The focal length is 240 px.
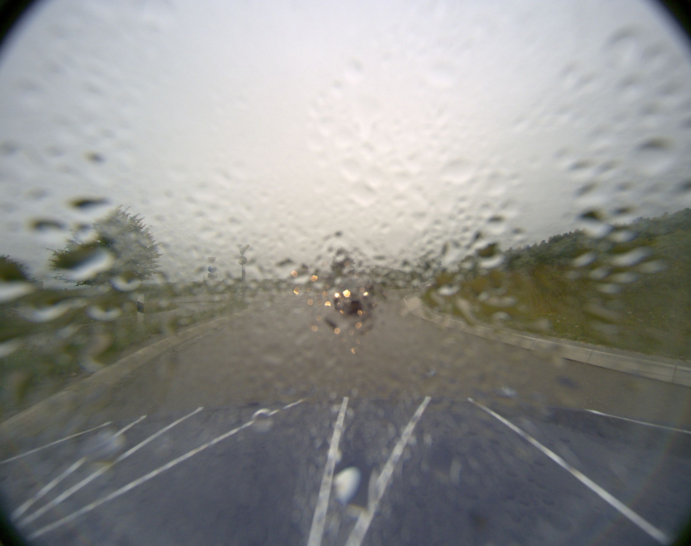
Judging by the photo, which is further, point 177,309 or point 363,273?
point 363,273

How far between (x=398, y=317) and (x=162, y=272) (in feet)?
52.3

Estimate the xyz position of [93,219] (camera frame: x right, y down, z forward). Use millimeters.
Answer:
(-15262, -3401, 14591)

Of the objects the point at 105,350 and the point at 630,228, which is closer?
the point at 105,350

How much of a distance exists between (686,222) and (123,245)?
236 feet

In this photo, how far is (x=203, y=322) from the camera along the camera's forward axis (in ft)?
27.9

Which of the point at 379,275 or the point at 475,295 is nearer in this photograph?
the point at 475,295

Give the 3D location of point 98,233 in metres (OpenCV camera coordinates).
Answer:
(-14.08, -2.39, 13.75)

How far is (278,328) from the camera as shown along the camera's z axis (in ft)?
25.8

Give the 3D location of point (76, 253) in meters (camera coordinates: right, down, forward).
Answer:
(-14.42, -1.20, 12.92)

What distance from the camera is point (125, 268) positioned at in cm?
1497

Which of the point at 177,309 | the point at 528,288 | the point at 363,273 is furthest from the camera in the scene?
the point at 363,273

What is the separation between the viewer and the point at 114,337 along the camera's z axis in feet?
18.4

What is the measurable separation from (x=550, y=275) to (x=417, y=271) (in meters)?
27.1

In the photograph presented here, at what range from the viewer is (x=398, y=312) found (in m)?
10.3

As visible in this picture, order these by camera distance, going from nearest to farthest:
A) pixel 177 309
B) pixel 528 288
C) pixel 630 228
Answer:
1. pixel 528 288
2. pixel 177 309
3. pixel 630 228

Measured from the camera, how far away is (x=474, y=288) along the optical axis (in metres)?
12.1

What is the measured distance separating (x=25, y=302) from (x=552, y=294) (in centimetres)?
2062

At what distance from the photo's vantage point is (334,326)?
789cm

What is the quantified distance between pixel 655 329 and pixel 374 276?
94.4ft

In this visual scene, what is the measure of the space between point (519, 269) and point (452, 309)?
7.58m

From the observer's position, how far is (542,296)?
802 centimetres

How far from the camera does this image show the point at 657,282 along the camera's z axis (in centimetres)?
701
